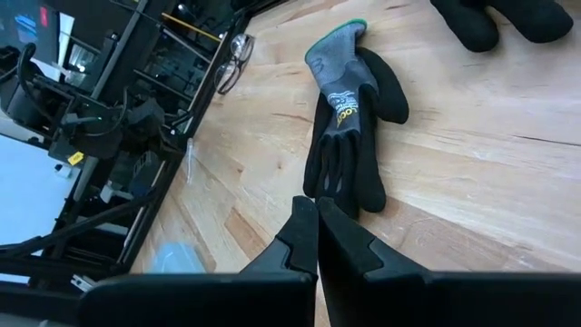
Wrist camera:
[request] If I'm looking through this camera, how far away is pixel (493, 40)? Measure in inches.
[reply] Pixel (493, 40) sits about 7.8 inches away.
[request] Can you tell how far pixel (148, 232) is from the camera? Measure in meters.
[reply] Depth: 0.711 meters.
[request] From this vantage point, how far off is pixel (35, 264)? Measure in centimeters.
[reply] Estimated at 61.1 centimeters.
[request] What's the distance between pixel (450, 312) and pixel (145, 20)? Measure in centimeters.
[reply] Best guess: 124.1 centimeters.
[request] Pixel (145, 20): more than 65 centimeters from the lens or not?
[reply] Yes.
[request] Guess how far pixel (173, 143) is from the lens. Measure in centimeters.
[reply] Somewhere near 72.0 centimeters.
